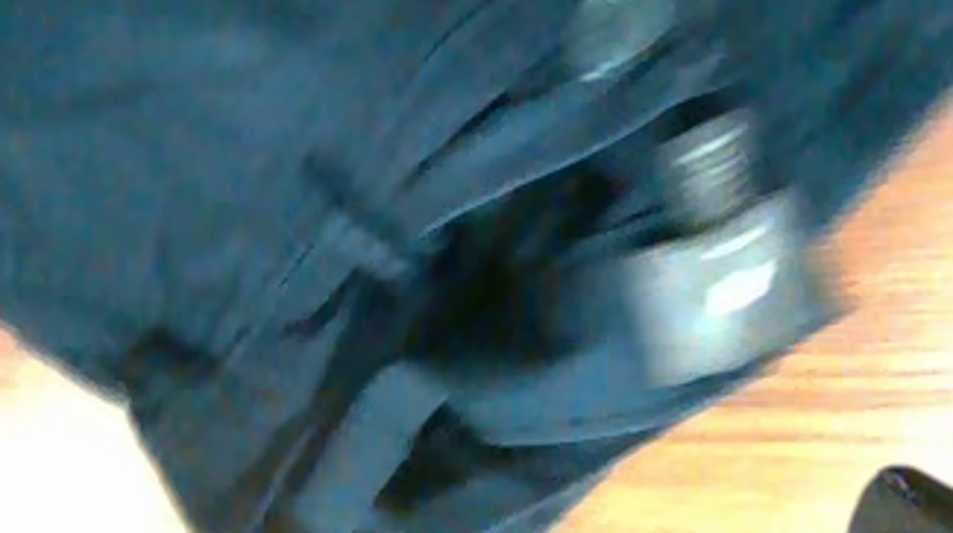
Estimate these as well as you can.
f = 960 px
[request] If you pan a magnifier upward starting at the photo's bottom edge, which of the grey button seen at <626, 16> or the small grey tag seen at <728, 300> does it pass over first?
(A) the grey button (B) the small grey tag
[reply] B
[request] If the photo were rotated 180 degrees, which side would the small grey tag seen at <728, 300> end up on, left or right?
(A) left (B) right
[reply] A
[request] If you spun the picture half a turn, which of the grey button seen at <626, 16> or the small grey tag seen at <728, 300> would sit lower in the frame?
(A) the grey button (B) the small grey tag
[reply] A
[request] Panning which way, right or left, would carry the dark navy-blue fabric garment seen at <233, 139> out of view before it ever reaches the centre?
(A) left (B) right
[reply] B
